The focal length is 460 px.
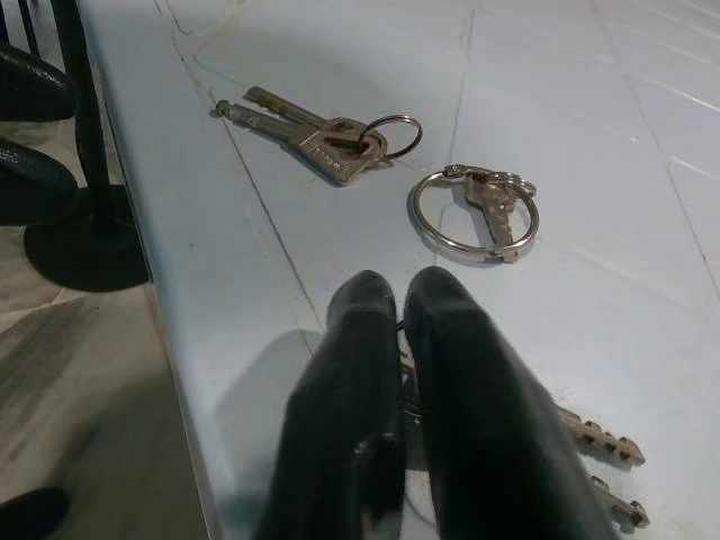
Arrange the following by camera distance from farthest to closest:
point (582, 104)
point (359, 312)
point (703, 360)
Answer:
point (582, 104), point (703, 360), point (359, 312)

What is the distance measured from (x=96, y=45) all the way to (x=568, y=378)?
0.192 m

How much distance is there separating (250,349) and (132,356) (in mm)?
829

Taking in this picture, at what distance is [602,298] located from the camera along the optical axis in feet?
0.483

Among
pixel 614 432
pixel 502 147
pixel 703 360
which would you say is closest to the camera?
pixel 614 432

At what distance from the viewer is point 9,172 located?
0.111 meters

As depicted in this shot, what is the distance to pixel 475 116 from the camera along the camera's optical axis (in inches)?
7.48

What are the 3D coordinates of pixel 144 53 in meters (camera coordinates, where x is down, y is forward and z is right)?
(-0.077, 0.164, -0.078)

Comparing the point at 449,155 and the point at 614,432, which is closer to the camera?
the point at 614,432

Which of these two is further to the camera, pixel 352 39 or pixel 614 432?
pixel 352 39

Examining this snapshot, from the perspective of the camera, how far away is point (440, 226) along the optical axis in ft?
0.490

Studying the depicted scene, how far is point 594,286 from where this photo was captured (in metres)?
0.149

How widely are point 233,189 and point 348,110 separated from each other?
5.9 cm

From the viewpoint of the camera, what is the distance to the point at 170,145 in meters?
0.139

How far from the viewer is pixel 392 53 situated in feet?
0.686

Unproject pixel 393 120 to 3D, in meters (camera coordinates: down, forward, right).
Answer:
(-0.056, 0.175, 0.013)

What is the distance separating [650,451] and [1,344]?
0.967 metres

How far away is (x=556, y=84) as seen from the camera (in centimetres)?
23.4

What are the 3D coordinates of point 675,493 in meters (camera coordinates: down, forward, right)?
(0.056, 0.111, 0.077)

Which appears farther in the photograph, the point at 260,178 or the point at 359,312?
the point at 260,178

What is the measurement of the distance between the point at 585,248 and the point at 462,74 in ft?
0.343

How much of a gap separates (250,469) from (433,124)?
0.460 ft

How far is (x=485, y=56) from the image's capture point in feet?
0.766
